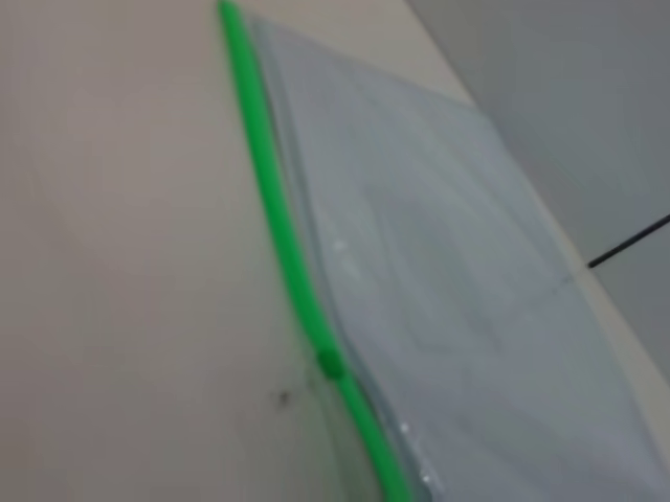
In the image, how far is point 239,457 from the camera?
7.77 inches

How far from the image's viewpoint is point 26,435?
16.5cm

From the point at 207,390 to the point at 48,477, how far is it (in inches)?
2.08

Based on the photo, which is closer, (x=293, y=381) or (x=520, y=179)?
(x=293, y=381)

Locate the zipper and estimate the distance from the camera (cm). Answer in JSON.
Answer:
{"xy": [274, 200], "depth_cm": 27.2}

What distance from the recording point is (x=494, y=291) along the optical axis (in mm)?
343

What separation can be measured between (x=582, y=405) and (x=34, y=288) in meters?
0.272

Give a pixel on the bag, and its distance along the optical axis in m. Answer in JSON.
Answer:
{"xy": [440, 272], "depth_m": 0.320}

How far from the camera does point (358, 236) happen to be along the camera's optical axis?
29.3 centimetres

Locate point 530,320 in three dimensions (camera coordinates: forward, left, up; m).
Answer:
(0.350, -0.103, -0.038)

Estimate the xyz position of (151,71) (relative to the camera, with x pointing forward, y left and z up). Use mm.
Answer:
(267, 80, 76)

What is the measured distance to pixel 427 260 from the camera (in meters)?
0.318

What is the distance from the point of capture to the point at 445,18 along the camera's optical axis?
1.640 feet

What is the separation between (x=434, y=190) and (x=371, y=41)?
12.3 centimetres

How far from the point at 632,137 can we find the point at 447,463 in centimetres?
28.0

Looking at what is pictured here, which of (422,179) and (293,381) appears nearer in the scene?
(293,381)

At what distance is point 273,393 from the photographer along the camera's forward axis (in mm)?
217

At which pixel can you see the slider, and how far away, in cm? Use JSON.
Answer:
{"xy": [330, 362], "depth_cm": 24.0}

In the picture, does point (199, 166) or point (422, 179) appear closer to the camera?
point (199, 166)

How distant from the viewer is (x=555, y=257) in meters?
0.412
